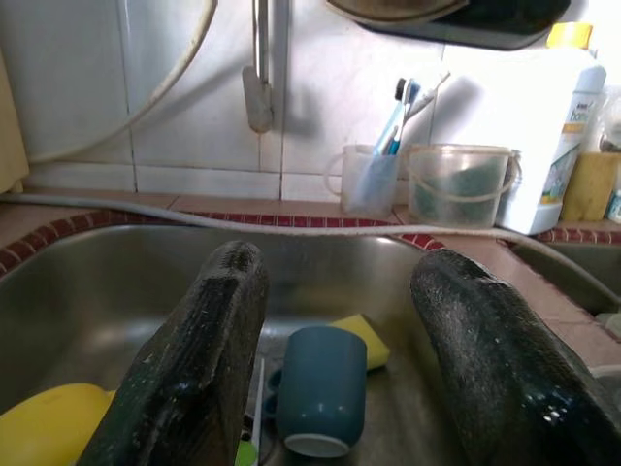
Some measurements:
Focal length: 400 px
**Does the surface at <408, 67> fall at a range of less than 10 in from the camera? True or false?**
false

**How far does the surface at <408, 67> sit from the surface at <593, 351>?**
approx. 14.0 in

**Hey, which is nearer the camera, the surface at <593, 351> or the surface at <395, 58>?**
the surface at <593, 351>

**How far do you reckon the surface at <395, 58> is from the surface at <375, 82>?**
approx. 1.3 in

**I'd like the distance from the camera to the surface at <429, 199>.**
approx. 16.6 in

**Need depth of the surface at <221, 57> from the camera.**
approx. 17.7 in

